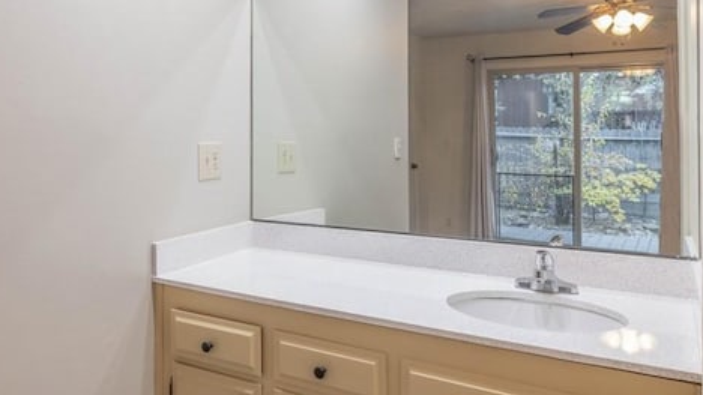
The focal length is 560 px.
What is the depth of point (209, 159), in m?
1.871
